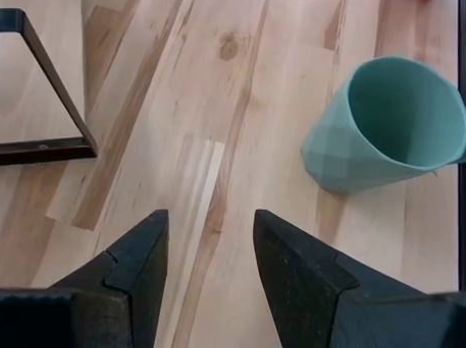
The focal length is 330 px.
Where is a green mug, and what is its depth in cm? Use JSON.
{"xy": [391, 133], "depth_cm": 28.7}
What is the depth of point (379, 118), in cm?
28.7
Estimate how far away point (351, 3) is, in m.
0.387
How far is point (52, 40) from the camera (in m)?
0.285
